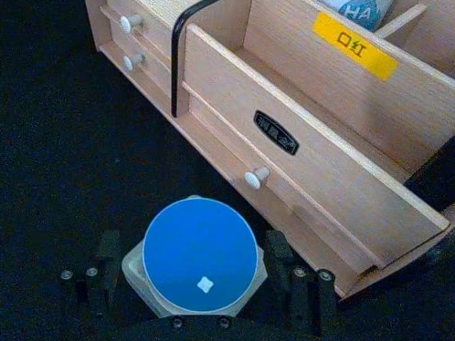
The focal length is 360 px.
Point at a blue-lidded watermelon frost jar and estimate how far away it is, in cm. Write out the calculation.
Pixel: (202, 253)
Opposite edges: (150, 222), (244, 305)
Size in the image = √((244 − 150)² + (305 − 222)²) = 125 px
Actual size ≈ 5.7 cm
Distance = focal length × actual size ÷ size in the image = 360 × 5.7 ÷ 125 = 16.4 cm
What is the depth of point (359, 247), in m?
0.181
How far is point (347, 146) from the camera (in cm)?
15.9
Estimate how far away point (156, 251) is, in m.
0.166
